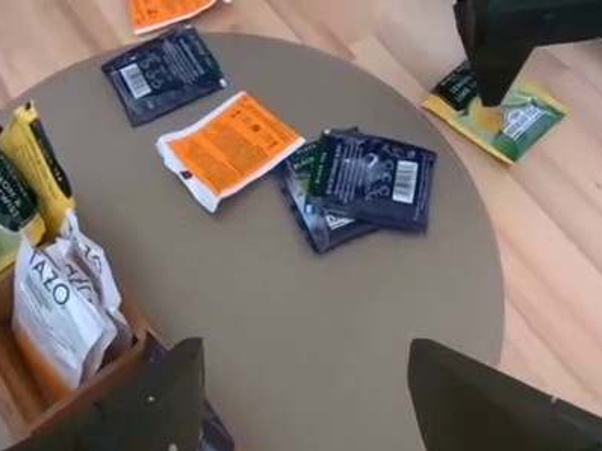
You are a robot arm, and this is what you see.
In Hebrew reading order, which of the orange packet located at (218, 153) or the yellow packet located at (23, 141) would be read last? The yellow packet.
Which of the dark blue packet located at (168, 73) or the yellow packet located at (23, 141) survives longer if the picture is cropped downward from its top? The yellow packet.
Pulling a blind down over this picture from the top, which disappears first: the dark blue packet located at (168, 73) or the orange packet located at (218, 153)? The dark blue packet.
Suppose the yellow-green tea packet located at (504, 127) and a cup placed at the exact middle of the image trade positions. Which way does the cup travel, left or right? Right.
Looking at a transparency of this image from the side where it reads correctly, is the yellow-green tea packet located at (504, 127) to the left or right? Right.
If this photo is mirrored horizontally, which side of the yellow packet located at (23, 141) will the dark blue packet located at (168, 73) be on, right or left? Left.
